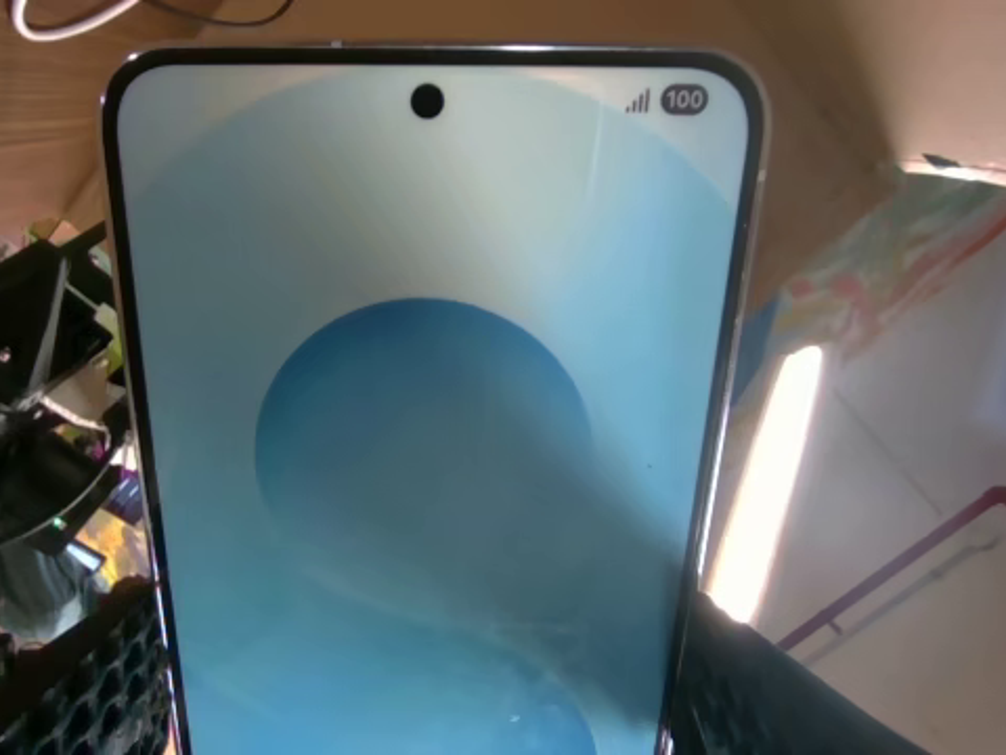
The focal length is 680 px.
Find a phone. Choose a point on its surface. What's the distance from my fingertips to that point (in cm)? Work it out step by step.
Where the fingertips would meet: at (418, 620), depth ≈ 9.5 cm
Phone: at (430, 229), depth ≈ 7.5 cm
Forward = object depth − fingertip depth = 7.5 − 9.5 = -2.0 cm
Right of the fingertips ≈ 0.2 cm
Down from the fingertips ≈ -5.0 cm
Distance = √(forward² + right² + down²) = √((-2.0)² + 0.2² + (-5.0)²) = 5.4 cm
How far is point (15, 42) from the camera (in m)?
0.52
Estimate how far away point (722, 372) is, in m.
0.08
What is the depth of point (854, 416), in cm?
297.3
